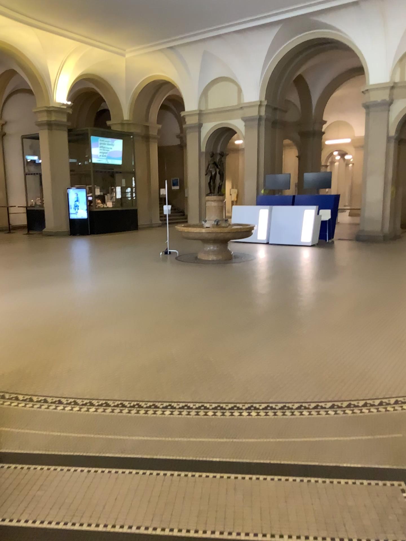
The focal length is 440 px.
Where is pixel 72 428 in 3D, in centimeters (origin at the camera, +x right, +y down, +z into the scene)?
(-88, 111, 301)

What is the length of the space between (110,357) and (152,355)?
0.41m

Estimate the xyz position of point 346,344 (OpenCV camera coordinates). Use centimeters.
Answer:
(147, 81, 453)

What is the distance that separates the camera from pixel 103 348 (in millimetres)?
4527

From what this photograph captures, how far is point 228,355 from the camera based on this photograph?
4.32 meters

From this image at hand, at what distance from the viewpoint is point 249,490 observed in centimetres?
236

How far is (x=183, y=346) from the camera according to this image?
457 centimetres

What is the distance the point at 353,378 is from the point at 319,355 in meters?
0.56

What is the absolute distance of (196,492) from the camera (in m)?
2.35

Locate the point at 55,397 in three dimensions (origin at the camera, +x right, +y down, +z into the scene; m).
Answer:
(-1.14, 1.03, 3.46)

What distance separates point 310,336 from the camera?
482 centimetres

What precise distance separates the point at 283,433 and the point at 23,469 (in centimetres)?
161

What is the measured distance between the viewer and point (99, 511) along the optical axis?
7.29 feet

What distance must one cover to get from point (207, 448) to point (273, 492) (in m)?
0.55

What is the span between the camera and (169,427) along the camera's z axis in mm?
3021

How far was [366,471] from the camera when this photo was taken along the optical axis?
2525 mm

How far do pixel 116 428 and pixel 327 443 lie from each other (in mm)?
1387
